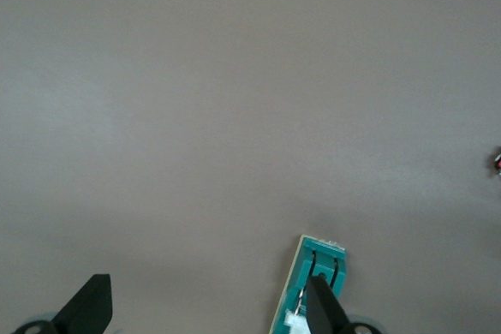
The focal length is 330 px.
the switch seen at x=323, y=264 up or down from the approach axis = down
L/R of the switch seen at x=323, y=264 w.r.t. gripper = right
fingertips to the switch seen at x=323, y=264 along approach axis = 14 cm
